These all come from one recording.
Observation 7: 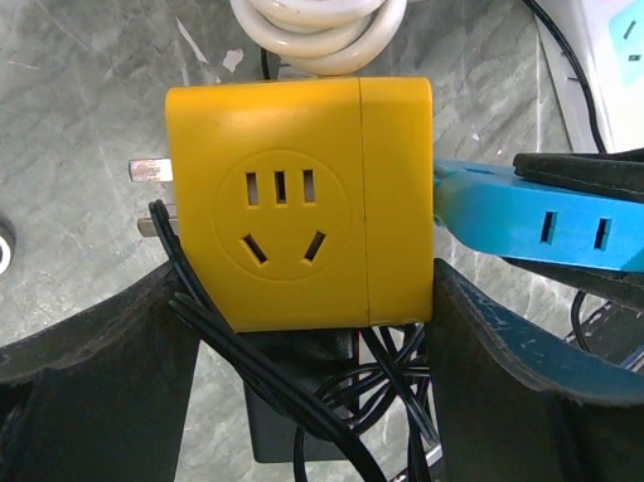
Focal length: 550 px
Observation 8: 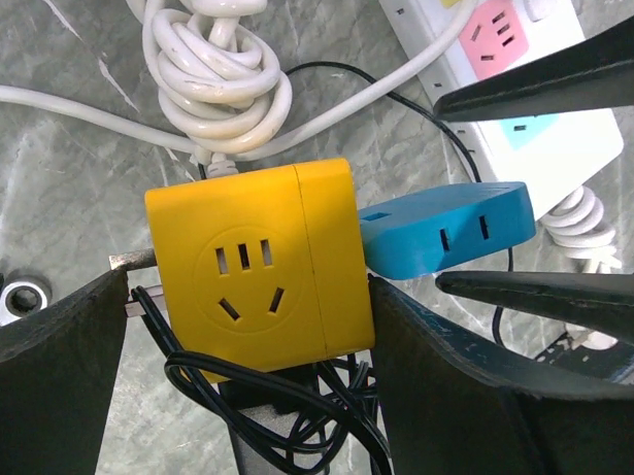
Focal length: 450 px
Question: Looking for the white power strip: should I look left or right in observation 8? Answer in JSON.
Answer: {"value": "right"}

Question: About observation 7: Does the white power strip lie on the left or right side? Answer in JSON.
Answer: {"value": "right"}

